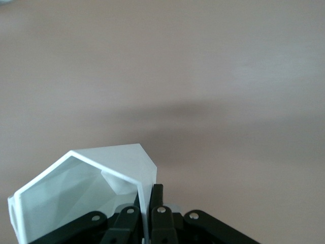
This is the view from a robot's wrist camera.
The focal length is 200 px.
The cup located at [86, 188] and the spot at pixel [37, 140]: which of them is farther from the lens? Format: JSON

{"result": "spot at pixel [37, 140]"}

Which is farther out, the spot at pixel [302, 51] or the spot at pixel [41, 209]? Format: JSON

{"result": "spot at pixel [302, 51]"}

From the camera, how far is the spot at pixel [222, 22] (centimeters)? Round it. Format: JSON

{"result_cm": 32}

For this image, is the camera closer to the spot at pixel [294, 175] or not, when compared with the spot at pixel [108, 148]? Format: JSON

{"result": false}

